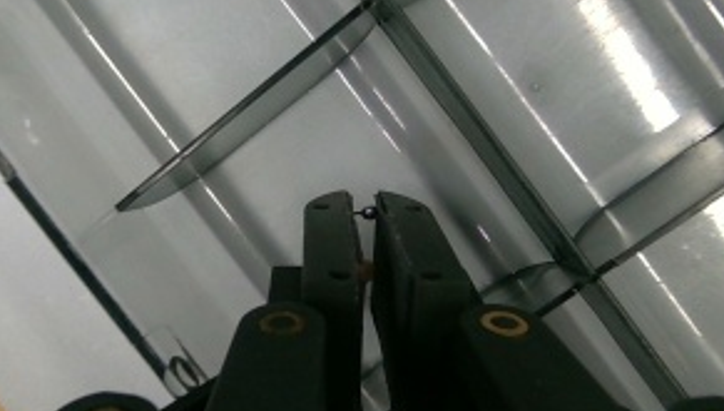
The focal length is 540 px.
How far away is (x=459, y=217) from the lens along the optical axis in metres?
0.115

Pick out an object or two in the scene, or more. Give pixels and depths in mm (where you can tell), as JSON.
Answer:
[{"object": "box", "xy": [488, 70], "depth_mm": 112}, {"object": "thin dark metal pin", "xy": [366, 215]}]

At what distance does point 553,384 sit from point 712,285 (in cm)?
7.8

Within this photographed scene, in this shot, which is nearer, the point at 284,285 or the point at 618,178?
the point at 284,285

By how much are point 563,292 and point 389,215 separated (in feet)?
0.105

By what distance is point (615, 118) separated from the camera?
0.112m

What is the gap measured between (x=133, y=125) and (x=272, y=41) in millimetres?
36

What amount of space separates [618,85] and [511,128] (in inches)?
0.86

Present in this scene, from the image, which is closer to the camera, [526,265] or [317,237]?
[317,237]

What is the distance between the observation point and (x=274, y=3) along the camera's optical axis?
11.1 cm

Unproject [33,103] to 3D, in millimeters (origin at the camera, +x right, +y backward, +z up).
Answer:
(-73, -115, 23)

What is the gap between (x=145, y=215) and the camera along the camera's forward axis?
0.381 ft

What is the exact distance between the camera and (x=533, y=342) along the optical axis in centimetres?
6.5

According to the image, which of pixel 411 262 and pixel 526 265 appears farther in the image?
pixel 526 265

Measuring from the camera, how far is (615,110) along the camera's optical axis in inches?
4.42

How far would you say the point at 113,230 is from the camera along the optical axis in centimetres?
10.4

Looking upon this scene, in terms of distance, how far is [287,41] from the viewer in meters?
0.112

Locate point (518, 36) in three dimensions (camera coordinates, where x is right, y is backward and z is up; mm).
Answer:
(31, -111, 34)
